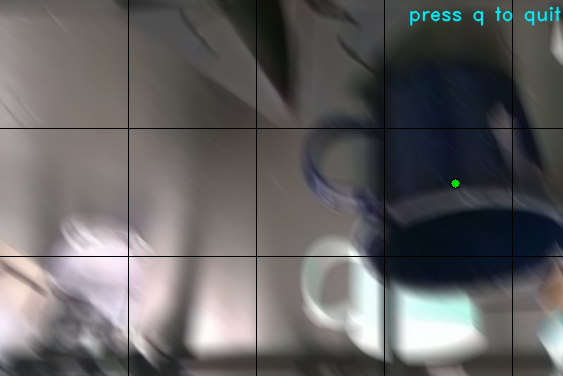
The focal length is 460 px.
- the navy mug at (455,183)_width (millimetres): 90
